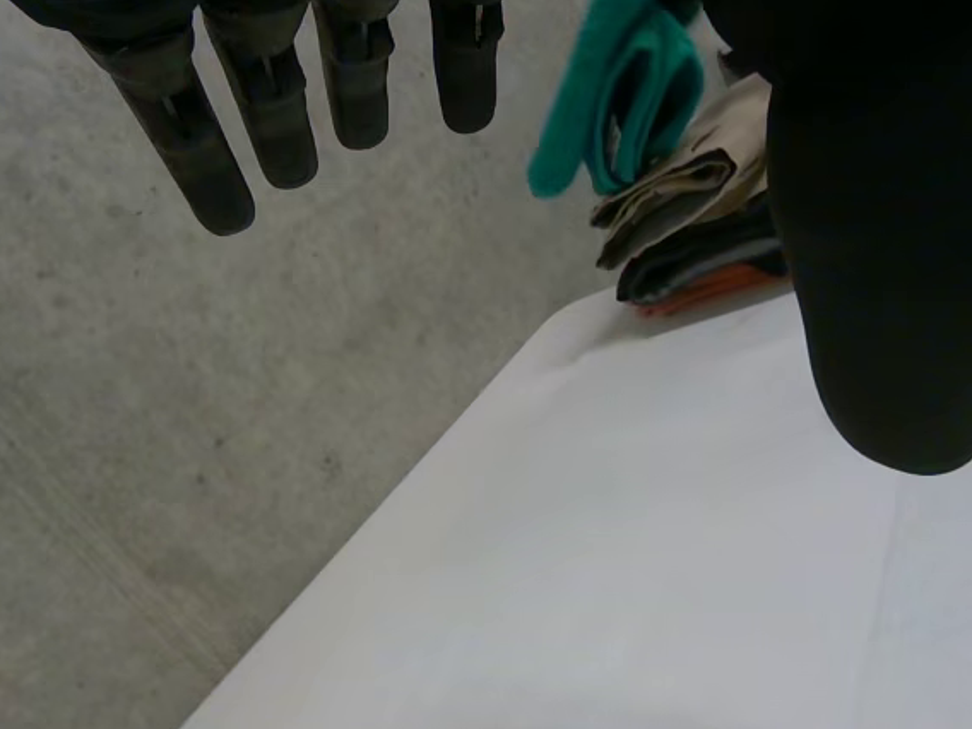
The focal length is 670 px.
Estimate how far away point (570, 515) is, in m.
0.482
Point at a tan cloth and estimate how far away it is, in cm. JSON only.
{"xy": [711, 177], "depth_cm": 56.4}
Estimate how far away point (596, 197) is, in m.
1.151
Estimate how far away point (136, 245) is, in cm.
64.5
